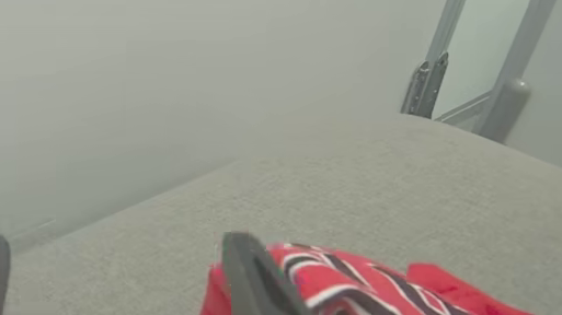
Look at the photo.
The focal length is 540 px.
- Point (417, 199) — depth? A rough figure will do.
- 17 inches
- Given point (121, 189) and point (118, 45), return the one farther from the camera.
- point (121, 189)
- Give the depth of point (96, 150) relative to the camera. A rough figure will do.
- 25 inches
- Under 20 inches from the camera, point (283, 32)?
- no
